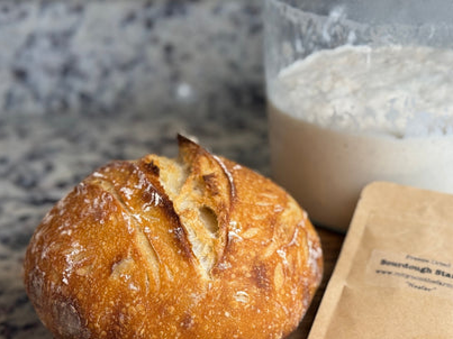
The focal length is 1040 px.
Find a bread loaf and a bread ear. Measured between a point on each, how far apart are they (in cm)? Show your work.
Bread loaf: pixel (173, 264), depth ≈ 48.1 cm
Bread ear: pixel (198, 198), depth ≈ 50.8 cm
Gap in the image plane ≈ 3.3 cm
Depth gap = 50.8 − 48.1 = 2.7 cm
Total distance = √(gap in the image plane² + depth gap²) = √(3.3² + 2.7²) = 4.3 cm
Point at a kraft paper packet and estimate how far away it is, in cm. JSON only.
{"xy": [418, 303], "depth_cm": 50.7}
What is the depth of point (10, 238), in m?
0.626
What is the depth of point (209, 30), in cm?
75.5
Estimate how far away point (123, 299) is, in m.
0.474
